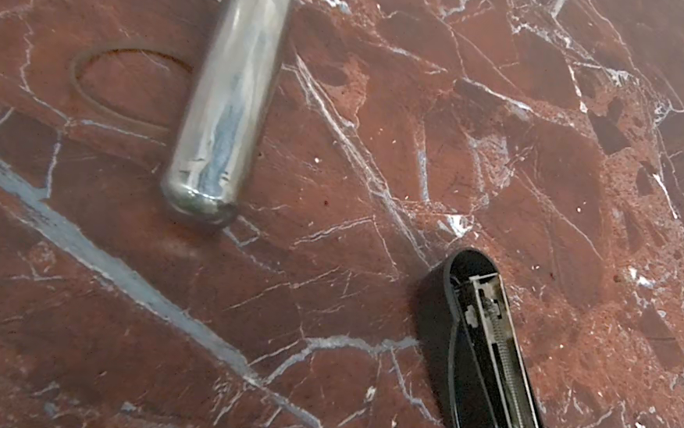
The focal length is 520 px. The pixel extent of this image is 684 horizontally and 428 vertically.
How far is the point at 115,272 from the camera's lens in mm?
166

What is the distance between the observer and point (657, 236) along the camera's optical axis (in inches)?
10.88

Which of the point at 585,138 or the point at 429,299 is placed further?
the point at 585,138

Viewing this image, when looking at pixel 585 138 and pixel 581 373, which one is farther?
pixel 585 138

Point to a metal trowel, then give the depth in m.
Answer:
(261,31), 0.180 m

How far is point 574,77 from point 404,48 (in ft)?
0.365

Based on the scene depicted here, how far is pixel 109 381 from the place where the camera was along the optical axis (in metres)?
0.155

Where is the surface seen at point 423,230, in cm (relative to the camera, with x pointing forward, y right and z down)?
(21.6, 3.4, 0.7)

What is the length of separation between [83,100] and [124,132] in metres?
0.015

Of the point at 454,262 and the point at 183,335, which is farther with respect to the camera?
the point at 454,262

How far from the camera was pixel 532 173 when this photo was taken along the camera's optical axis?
25.3cm

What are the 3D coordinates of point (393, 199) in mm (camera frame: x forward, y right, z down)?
(215, 22, -5)

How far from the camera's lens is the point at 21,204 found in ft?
0.534

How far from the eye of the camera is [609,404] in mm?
223

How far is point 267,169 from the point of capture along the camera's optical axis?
0.197m

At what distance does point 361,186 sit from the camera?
8.31 inches

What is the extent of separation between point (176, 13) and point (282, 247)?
0.295 ft

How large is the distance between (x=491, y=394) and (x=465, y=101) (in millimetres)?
134
